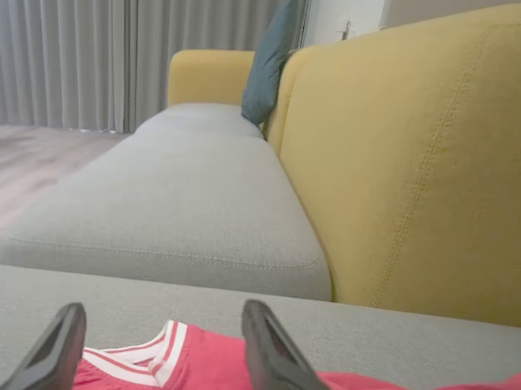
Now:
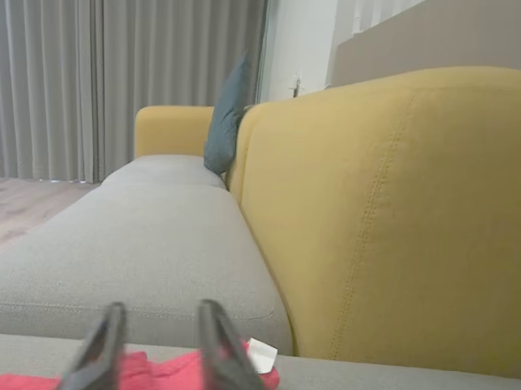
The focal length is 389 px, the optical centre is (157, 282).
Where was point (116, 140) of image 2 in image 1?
[148, 88]
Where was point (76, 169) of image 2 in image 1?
[107, 118]
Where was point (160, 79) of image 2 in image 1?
[197, 22]
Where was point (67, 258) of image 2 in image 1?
[107, 201]
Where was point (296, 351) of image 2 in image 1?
[335, 297]
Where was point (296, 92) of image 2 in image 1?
[345, 35]
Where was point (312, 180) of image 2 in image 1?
[367, 125]
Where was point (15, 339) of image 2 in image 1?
[64, 274]
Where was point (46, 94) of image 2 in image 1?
[76, 37]
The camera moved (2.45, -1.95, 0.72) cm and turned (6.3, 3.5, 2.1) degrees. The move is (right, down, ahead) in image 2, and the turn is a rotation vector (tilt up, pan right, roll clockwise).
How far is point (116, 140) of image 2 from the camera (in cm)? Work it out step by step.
Same point in image 1: (148, 88)
Lens distortion: small
With the camera's turn undone = (148, 88) rotated by (-6.3, -3.5, -2.1) degrees = (119, 139)
Shift in x = 119 − 116 = 3 px, too small to triangulate
Estimated depth ≈ 357.8 cm
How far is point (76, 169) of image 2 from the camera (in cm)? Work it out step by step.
Same point in image 1: (107, 118)
Lens distortion: small
With the camera's turn undone = (107, 118) rotated by (-6.3, -3.5, -2.1) degrees = (80, 167)
Shift in x = 80 − 76 = 4 px, too small to triangulate
Estimated depth ≈ 371.5 cm
